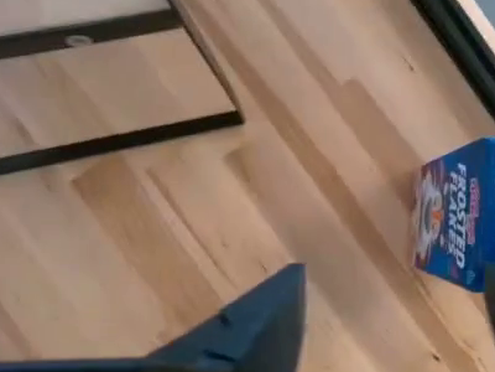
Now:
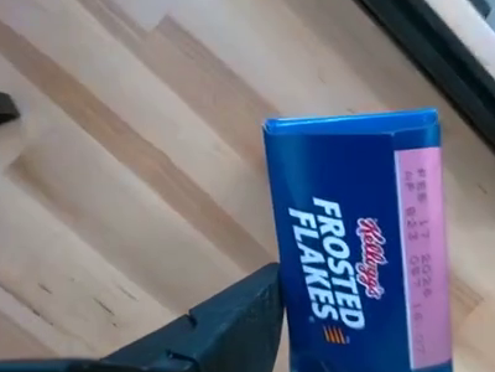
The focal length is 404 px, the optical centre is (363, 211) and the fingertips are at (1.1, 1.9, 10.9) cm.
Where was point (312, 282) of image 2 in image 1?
out of view
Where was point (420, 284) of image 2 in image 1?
out of view
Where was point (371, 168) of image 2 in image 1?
out of view
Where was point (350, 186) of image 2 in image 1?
out of view
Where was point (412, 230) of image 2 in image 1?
out of view
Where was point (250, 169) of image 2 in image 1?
[387, 185]
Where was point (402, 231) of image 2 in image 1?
out of view
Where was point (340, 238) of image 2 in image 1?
out of view
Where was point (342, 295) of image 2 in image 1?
out of view
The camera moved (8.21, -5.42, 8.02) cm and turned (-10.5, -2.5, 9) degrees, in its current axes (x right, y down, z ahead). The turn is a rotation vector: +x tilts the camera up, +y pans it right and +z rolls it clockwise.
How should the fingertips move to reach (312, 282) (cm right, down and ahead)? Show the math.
Match in image 1: out of view, so can't triangulate
Depth by eye ≈ 9.8 cm
Right of the camera = (x − centre x) × depth / focal length = (312 − 363) × 9.8 / 404 = -1.2 cm
Down from the camera = (y − centre y) × depth / focal length = (282 − 211) × 9.8 / 404 = 1.7 cm
Offset = (right, down, depth) − fingertips = (-1.2, 1.7, 9.8) − (1.1, 1.9, 10.9) = (-2.3, -0.2, -1.1) cm
Would closing now pinch that exact spot? maybe
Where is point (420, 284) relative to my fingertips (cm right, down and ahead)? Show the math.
Match in image 1: out of view, so can't triangulate
Depth by eye ≈ 9.9 cm
Right of the camera = (x − centre x) × depth / focal length = (420 − 363) × 9.9 / 404 = 1.4 cm
Down from the camera = (y − centre y) × depth / focal length = (284 − 211) × 9.9 / 404 = 1.8 cm
Offset = (right, down, depth) − fingertips = (1.4, 1.8, 9.9) − (1.1, 1.9, 10.9) = (0.3, -0.1, -1.0) cm
Would closing now pinch that exact spot? yes
